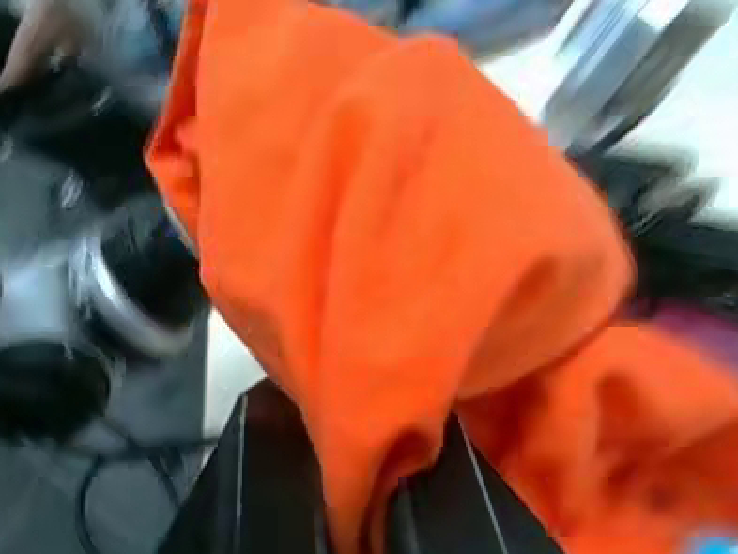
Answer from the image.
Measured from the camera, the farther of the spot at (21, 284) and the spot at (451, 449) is the spot at (21, 284).
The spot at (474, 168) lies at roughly 8.4 cm from the camera.
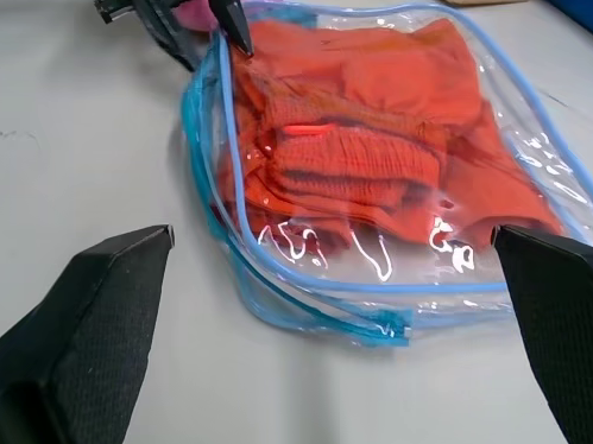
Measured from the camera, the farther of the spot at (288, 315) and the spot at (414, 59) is the spot at (414, 59).
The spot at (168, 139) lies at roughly 26.5 cm from the camera.
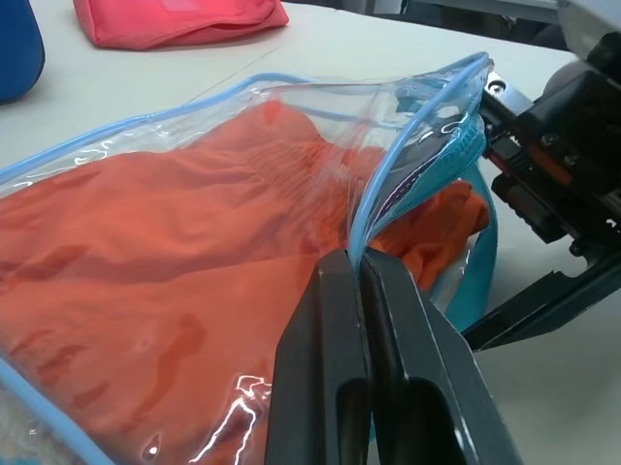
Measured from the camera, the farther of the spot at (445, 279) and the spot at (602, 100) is the spot at (445, 279).
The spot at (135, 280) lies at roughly 13.9 cm from the camera.
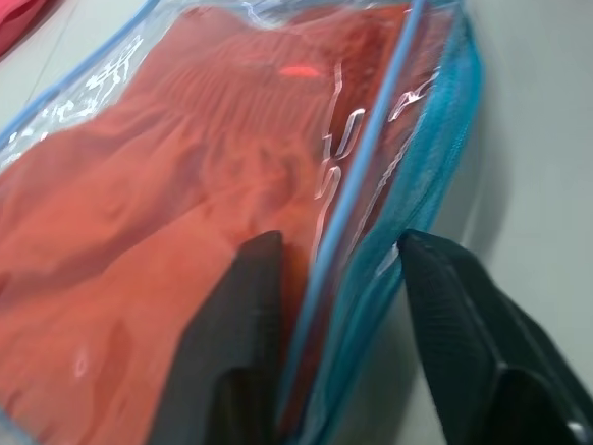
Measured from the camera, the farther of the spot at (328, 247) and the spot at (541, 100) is the spot at (541, 100).
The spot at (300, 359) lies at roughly 8.2 cm from the camera.
